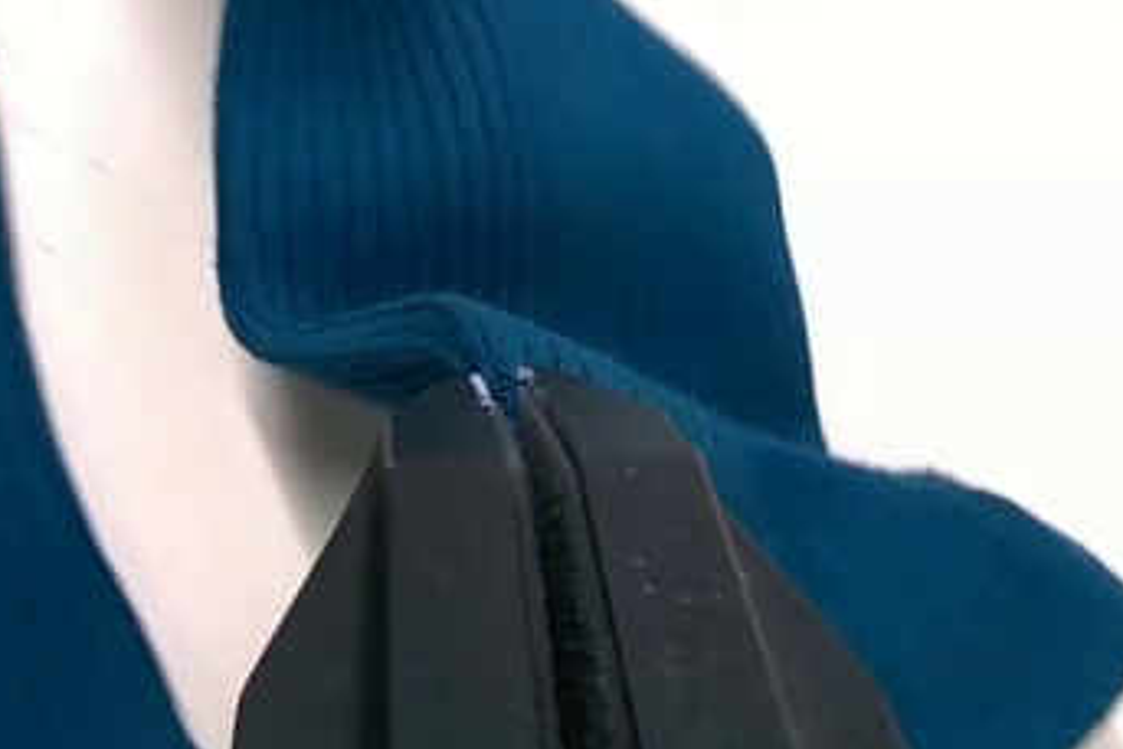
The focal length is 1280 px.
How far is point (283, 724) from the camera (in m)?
0.063
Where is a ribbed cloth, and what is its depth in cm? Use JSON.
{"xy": [473, 155], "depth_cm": 15.2}
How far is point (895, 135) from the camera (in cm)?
20.7
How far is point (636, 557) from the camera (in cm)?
6.8
